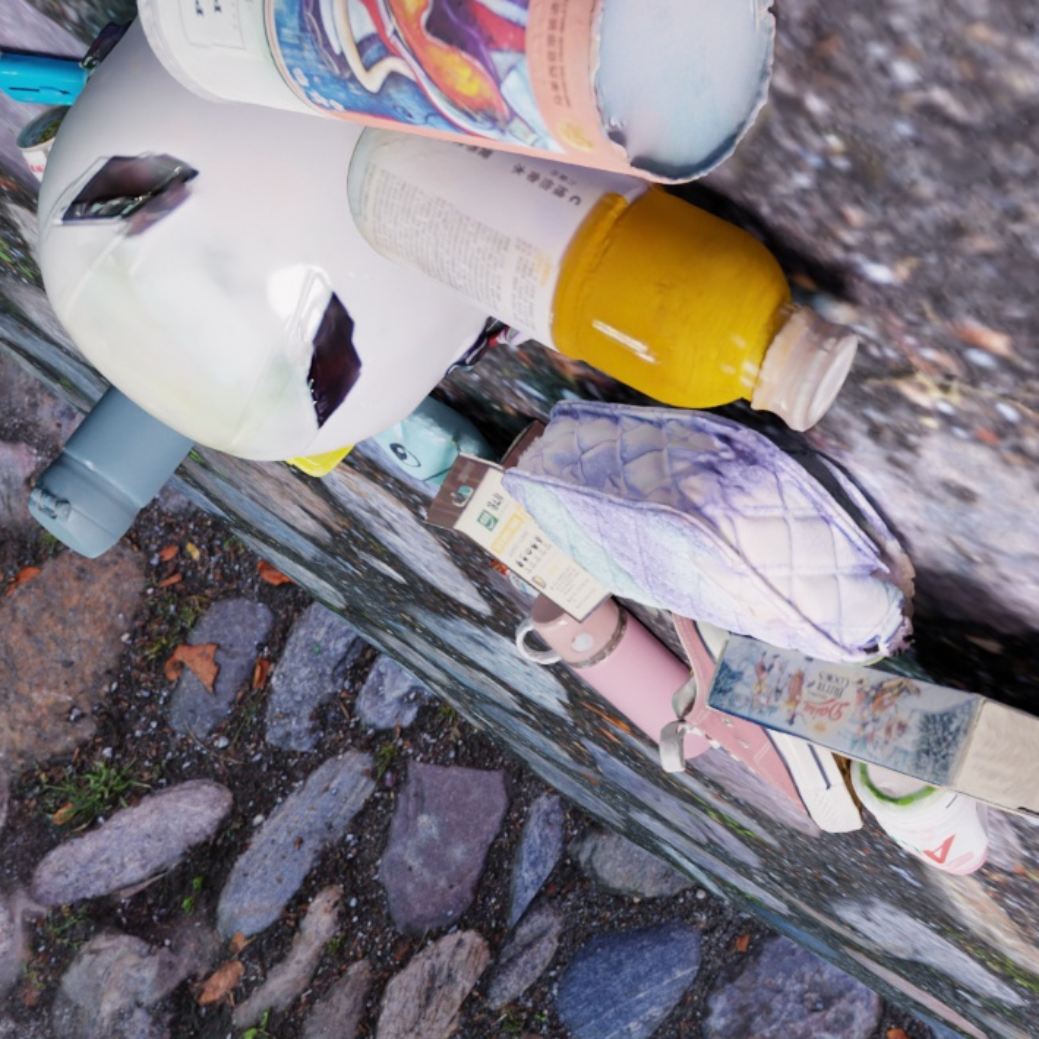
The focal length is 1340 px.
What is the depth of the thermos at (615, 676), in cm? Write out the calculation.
Opposite edges: (523, 620), (675, 717)
True size across the view ≈ 14.9 cm
Size in pixels = √((675 − 523)² + (717 − 620)²) = 180 px
Depth = focal length × true size / size in pixels = 1340 × 14.9 / 180 = 110.9 cm
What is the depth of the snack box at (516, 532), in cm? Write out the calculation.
Opposite edges: (515, 442), (586, 617)
True size across the view ≈ 11.8 cm
Size in pixels = √((586 − 515)² + (617 − 442)²) = 189 px
Depth = focal length × true size / size in pixels = 1340 × 11.8 / 189 = 83.7 cm
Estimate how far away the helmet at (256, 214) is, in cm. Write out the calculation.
Opposite edges: (50, 144), (476, 344)
True size across the view ≈ 22.5 cm
Size in pixels = √((476 − 50)² + (344 − 144)²) = 471 px
Depth = focal length × true size / size in pixels = 1340 × 22.5 / 471 = 64.0 cm
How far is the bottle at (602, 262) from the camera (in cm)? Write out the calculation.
Opposite edges: (354, 150), (847, 378)
True size across the view ≈ 19.1 cm
Size in pixels = √((847 − 354)² + (378 − 150)²) = 543 px
Depth = focal length × true size / size in pixels = 1340 × 19.1 / 543 = 47.1 cm
